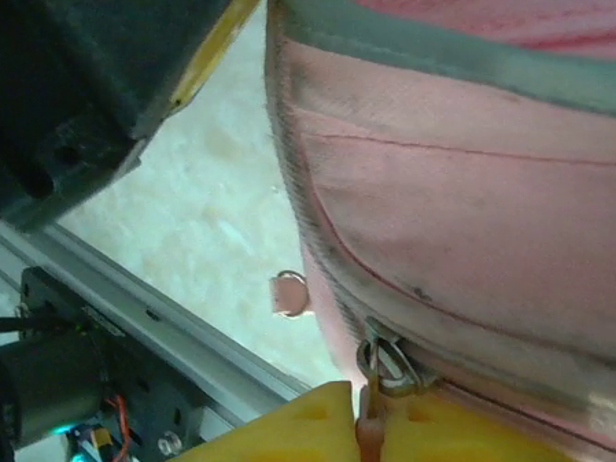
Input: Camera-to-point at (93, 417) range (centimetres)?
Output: About 36.6 centimeters
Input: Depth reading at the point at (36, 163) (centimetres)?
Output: About 7.4 centimeters
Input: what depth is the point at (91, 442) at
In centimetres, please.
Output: About 40.1 centimeters
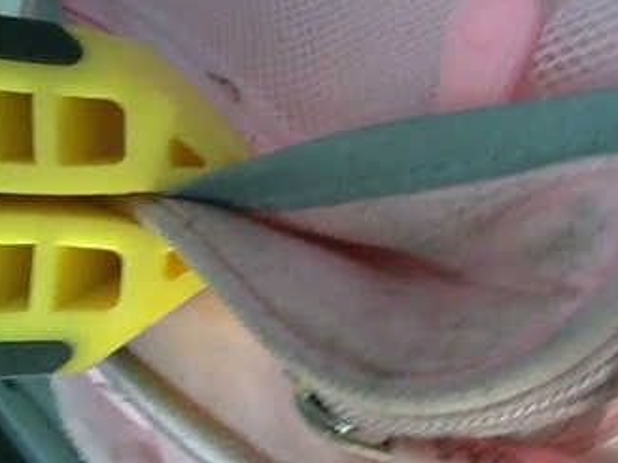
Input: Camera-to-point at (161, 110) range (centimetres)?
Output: About 11.8 centimeters
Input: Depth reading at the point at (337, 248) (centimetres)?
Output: About 11.1 centimeters
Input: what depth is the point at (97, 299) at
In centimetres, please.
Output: About 12.4 centimeters
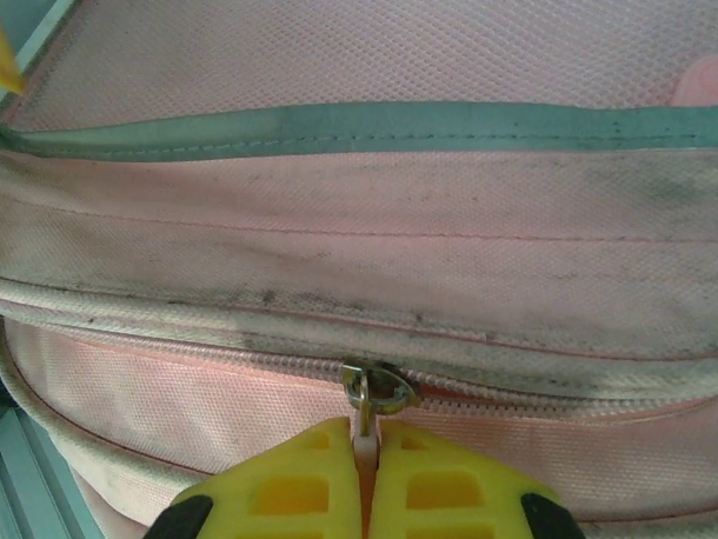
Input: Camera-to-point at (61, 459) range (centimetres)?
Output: About 27.3 centimeters
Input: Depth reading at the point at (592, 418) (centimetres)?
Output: About 8.3 centimeters
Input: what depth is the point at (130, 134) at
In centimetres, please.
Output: About 13.3 centimeters
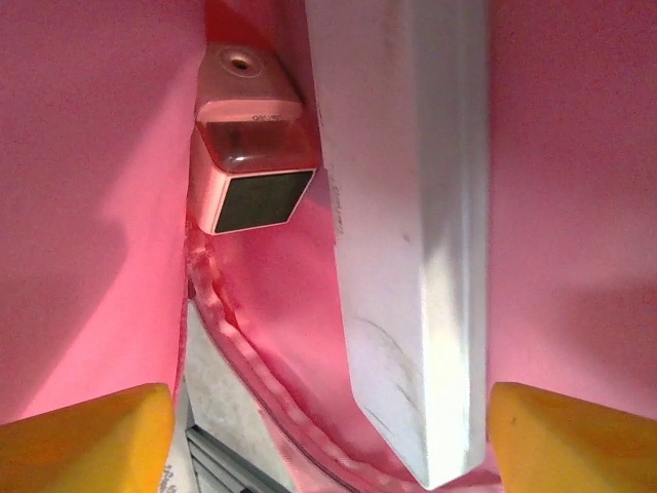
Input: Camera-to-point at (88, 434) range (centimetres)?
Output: About 6.8 centimeters
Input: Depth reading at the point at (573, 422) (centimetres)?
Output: About 7.1 centimeters
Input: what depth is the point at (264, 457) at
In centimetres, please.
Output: About 42.9 centimeters
